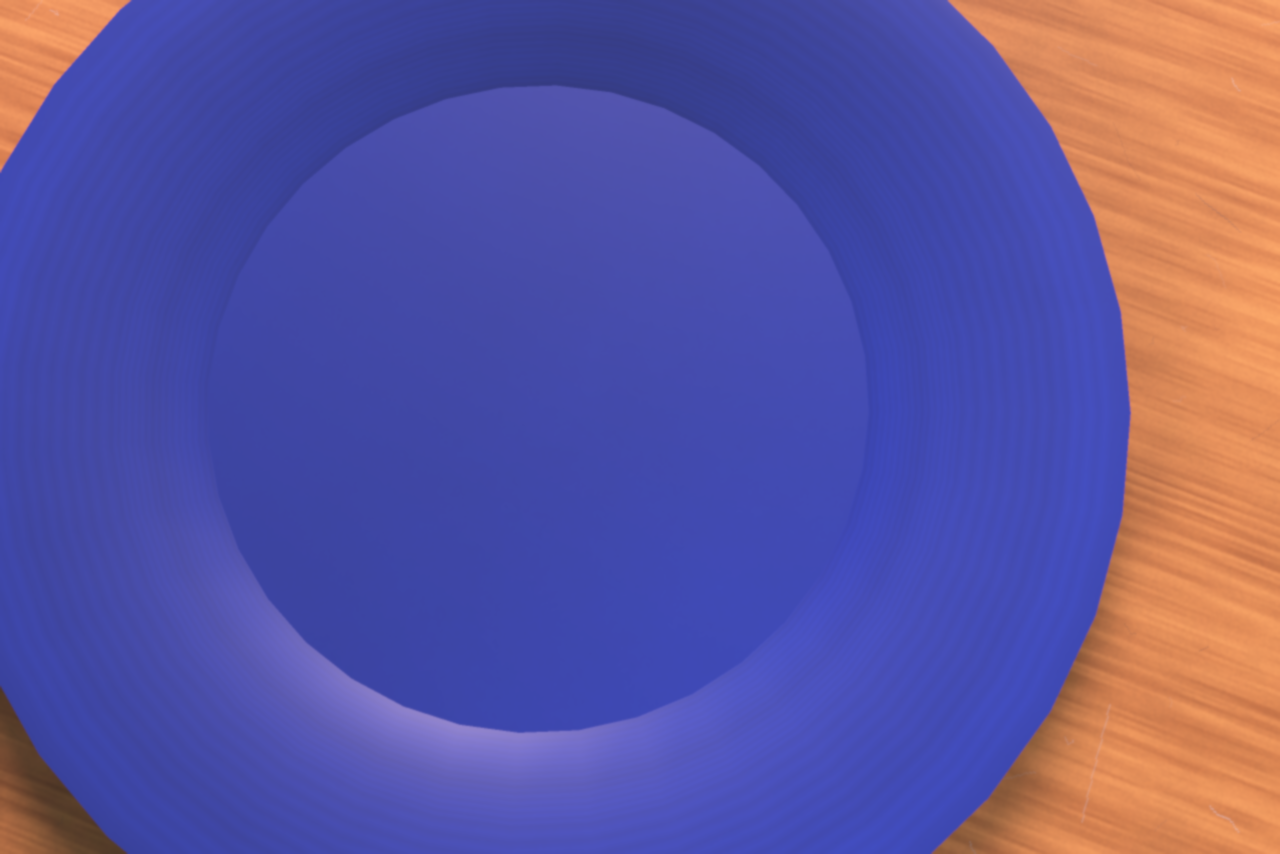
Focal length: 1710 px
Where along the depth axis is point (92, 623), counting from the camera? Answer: 314 millimeters
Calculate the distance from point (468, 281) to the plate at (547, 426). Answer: 33 millimeters
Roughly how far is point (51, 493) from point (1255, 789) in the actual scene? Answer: 231 millimeters
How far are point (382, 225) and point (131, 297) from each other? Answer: 50 millimeters
